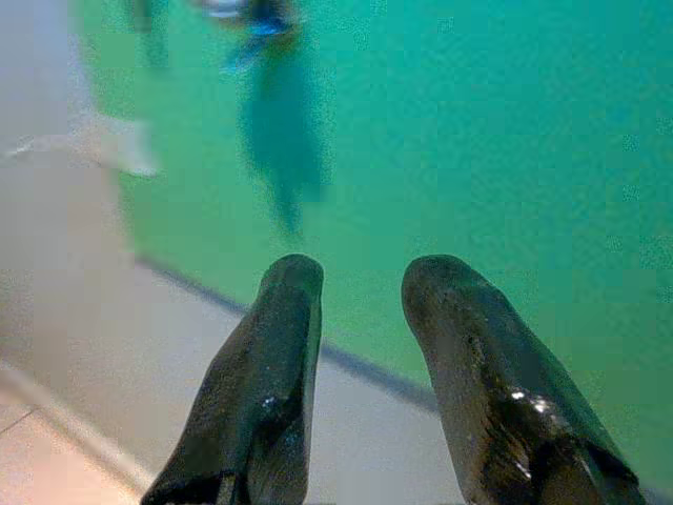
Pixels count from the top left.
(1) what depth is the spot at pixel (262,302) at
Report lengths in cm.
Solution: 7.8 cm
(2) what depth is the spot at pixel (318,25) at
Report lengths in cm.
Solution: 23.1 cm
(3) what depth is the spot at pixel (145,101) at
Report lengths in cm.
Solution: 33.2 cm
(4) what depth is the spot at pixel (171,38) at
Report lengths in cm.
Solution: 28.8 cm
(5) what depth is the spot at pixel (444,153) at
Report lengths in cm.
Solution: 22.4 cm
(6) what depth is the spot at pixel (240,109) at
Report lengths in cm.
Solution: 28.4 cm
